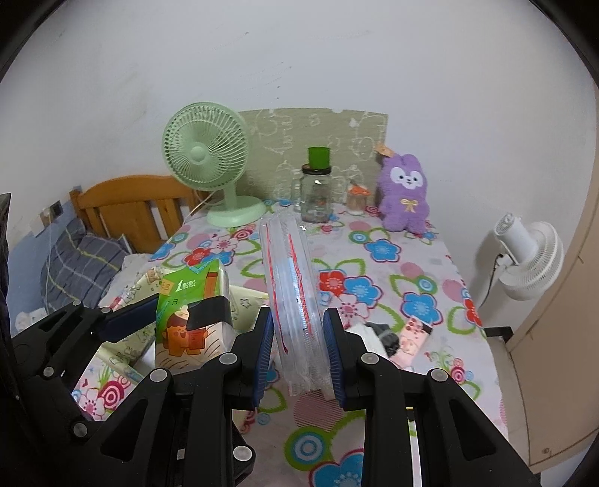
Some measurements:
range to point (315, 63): 17.7 inches
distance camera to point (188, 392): 2.5 inches
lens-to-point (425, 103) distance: 17.9 inches
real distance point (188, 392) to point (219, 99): 28.5 inches
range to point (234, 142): 16.6 inches
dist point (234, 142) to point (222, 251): 9.4 inches
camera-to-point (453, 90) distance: 15.9 inches
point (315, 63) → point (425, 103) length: 12.4 inches
